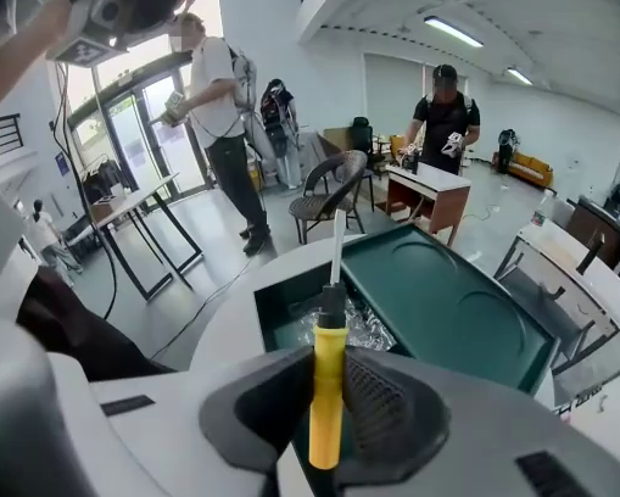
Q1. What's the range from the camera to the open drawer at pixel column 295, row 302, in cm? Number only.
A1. 26.4

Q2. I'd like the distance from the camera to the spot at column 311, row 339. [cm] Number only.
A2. 22.4

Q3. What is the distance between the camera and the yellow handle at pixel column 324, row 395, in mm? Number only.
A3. 84

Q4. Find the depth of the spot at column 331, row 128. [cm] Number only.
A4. 342.4

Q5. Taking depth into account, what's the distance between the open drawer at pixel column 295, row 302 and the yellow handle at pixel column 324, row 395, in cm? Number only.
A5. 18.2

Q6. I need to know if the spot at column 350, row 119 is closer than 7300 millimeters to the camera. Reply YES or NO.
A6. YES.

